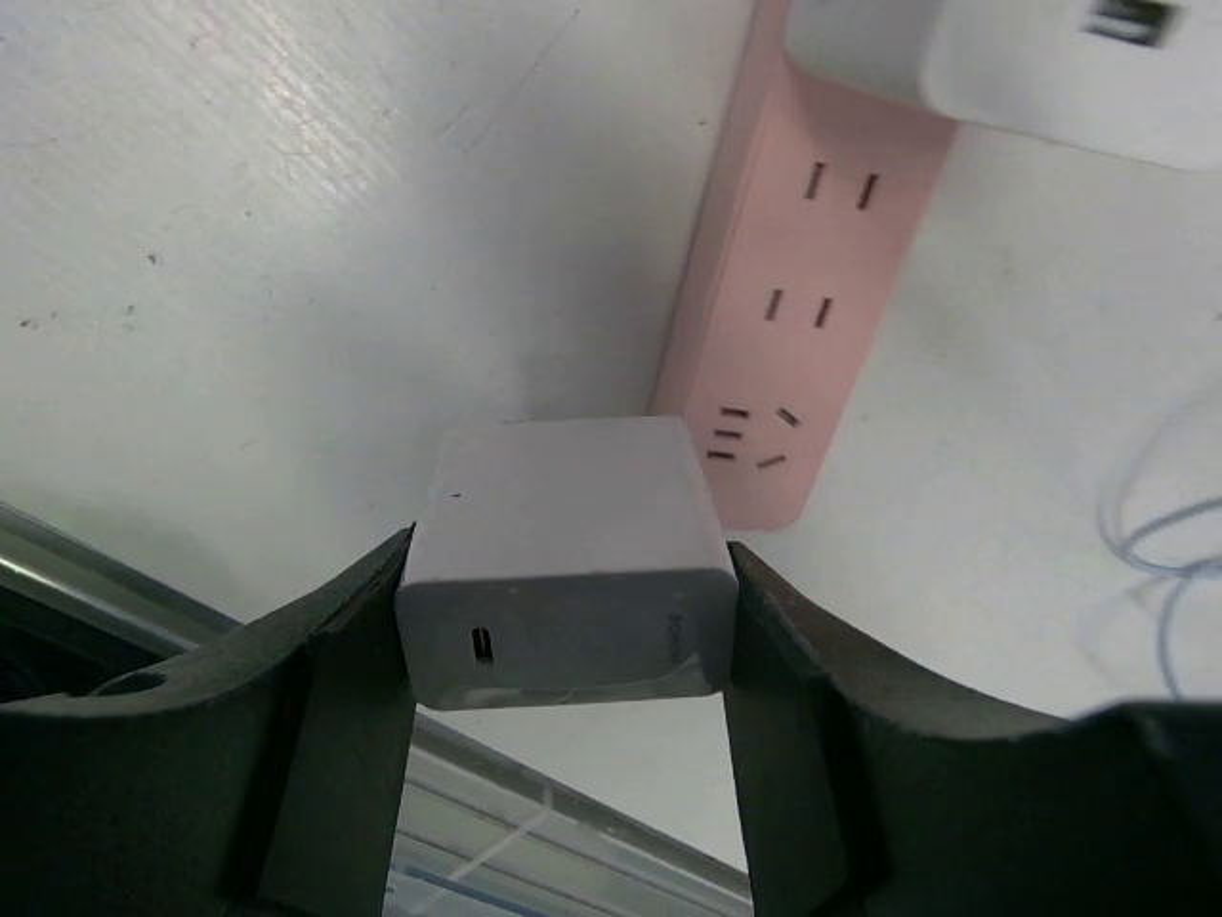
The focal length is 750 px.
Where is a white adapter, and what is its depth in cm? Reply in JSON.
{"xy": [569, 577], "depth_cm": 11.4}
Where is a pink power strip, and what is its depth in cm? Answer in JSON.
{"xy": [825, 170], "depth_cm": 15.6}
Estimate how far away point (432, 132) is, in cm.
16.8
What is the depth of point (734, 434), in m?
0.189
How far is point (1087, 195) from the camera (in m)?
0.195
